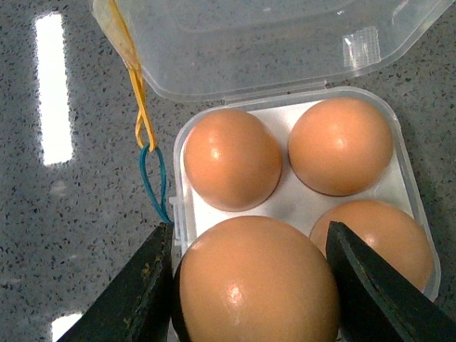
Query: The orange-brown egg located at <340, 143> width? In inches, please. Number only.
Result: 1.6
